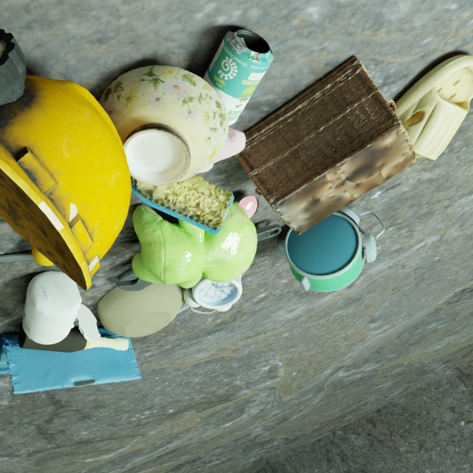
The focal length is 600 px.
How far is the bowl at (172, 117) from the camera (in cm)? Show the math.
Edges: (146, 65), (193, 176)
Physical size ≈ 12.7 cm
Size in pixels = √((193 - 146)² + (176 - 65)²) = 121 px
Depth = focal length · physical size / size in pixels = 600 · 12.7 / 121 = 63.0 cm
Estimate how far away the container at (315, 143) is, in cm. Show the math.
Edges: (260, 194), (393, 101)
Physical size ≈ 20.4 cm
Size in pixels = √((393 - 260)² + (194 - 101)²) = 162 px
Depth = focal length · physical size / size in pixels = 600 · 20.4 / 162 = 75.6 cm
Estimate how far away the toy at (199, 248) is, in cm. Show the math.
Edges: (133, 256), (255, 255)
Physical size ≈ 17.1 cm
Size in pixels = √((255 - 133)² + (256 - 255)²) = 122 px
Depth = focal length · physical size / size in pixels = 600 · 17.1 / 122 = 84.1 cm
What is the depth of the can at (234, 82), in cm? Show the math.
Edges: (271, 51), (228, 124)
Physical size ≈ 9.0 cm
Size in pixels = √((271 - 228)² + (124 - 51)²) = 85 px
Depth = focal length · physical size / size in pixels = 600 · 9.0 / 85 = 63.5 cm
